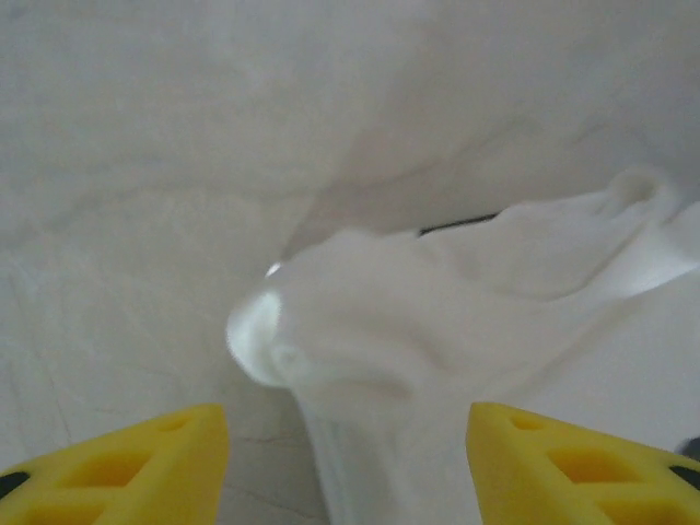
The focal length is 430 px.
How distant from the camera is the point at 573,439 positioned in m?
0.073

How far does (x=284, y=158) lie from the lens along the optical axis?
206mm

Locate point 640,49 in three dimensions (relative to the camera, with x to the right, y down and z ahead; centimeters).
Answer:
(22.1, -15.9, 31.6)

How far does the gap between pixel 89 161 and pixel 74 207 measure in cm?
2.1

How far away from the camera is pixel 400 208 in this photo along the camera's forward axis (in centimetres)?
21.7

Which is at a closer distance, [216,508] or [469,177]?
[216,508]

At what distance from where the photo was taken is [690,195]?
0.936 ft

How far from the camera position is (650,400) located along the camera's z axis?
0.226 metres

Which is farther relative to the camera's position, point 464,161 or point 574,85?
point 574,85

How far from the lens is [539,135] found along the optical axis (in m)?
0.260

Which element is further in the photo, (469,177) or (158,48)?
(469,177)

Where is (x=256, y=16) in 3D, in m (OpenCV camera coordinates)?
(-0.046, -0.130, 0.225)

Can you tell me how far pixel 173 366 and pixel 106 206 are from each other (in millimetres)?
72

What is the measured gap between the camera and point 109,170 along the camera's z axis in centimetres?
18.1

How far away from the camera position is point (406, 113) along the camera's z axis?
235 mm

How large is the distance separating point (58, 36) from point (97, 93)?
0.107 ft

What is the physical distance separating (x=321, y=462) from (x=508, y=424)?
114mm
